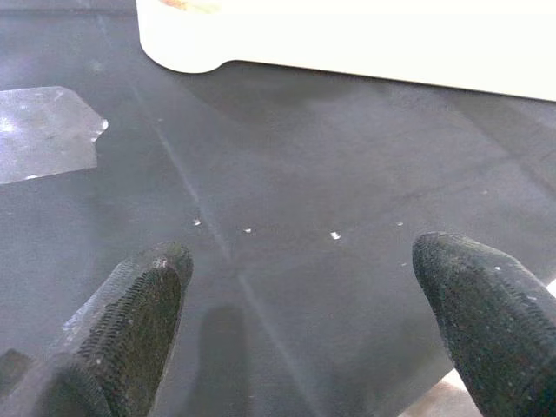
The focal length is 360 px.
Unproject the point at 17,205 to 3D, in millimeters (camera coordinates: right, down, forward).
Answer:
(-113, -2, 151)

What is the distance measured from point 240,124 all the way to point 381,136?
4.35 inches

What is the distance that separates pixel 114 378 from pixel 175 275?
30mm

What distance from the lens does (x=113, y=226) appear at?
0.529 feet

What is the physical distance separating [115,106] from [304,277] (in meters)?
0.144

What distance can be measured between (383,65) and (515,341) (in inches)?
11.01

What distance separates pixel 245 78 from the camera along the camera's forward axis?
255 millimetres

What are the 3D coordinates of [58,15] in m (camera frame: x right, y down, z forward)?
(-0.146, -0.126, 0.230)

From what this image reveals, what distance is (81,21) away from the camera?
234mm

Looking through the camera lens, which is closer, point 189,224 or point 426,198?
point 189,224

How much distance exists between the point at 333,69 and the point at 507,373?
264mm

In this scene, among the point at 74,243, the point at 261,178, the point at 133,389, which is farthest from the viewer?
the point at 261,178

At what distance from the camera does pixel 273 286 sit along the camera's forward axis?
0.556ft

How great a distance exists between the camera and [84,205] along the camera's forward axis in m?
0.162

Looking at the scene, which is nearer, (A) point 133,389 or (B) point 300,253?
(A) point 133,389

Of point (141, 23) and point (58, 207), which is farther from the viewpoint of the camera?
point (141, 23)

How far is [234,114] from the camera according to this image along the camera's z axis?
231 millimetres

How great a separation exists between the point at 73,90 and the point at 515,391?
0.758ft

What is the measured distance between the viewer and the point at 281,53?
26.3 centimetres

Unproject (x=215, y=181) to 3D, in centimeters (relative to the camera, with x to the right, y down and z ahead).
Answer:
(-3.7, -1.5, 19.5)

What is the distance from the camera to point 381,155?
25.7cm

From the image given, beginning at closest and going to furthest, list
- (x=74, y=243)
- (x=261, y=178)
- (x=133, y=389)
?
(x=133, y=389) < (x=74, y=243) < (x=261, y=178)

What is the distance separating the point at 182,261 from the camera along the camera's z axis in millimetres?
92
